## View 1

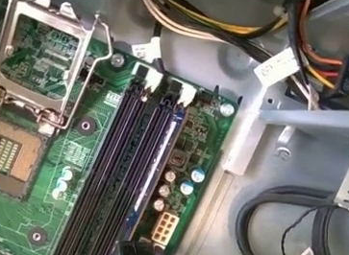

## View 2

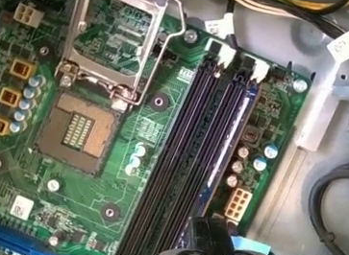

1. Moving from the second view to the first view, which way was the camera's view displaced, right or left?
right
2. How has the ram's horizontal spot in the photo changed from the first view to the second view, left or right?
right
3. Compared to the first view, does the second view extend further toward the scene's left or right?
left
